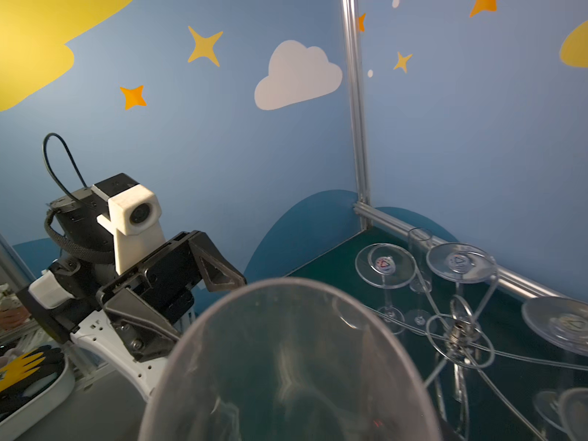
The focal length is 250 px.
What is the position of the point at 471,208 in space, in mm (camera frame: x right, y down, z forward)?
(456, -33, 668)

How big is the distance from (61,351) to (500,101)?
3.919 feet

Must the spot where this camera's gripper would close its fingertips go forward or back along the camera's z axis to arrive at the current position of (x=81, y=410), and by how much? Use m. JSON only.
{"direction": "back", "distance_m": 0.033}

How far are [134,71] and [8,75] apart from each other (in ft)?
0.741

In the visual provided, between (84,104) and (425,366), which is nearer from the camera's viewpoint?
(425,366)

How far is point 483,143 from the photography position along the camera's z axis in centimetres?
57.9

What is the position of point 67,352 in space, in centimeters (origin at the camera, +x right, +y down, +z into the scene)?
(-61.4, 33.1, 66.1)

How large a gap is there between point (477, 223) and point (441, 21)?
0.463 m

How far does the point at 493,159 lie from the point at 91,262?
2.506 feet

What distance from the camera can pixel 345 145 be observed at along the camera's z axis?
90.4 centimetres

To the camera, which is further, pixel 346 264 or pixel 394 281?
pixel 346 264

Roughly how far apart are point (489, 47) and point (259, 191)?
0.632 meters

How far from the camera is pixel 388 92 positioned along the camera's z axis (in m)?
0.739

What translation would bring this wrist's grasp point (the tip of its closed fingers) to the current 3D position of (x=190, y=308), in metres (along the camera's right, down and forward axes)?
(-0.107, 0.045, 0.171)

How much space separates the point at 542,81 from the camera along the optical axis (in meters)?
0.453

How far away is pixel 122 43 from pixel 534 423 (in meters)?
1.050

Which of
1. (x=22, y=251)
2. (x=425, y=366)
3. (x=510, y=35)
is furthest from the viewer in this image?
(x=22, y=251)

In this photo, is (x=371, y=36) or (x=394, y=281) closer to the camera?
(x=394, y=281)

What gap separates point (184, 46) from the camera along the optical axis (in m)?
0.567

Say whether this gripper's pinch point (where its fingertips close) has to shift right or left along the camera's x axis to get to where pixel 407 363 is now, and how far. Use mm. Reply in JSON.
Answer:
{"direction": "right", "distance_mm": 32}

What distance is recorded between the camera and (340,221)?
1.015 meters

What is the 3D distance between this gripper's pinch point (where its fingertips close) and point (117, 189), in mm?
188

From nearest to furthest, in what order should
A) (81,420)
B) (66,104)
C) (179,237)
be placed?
(81,420)
(179,237)
(66,104)

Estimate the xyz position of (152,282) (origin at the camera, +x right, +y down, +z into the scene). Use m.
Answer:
(-0.134, 0.054, 0.230)

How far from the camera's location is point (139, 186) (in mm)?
206

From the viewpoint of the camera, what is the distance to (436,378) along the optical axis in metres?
0.080

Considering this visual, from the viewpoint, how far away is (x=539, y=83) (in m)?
0.458
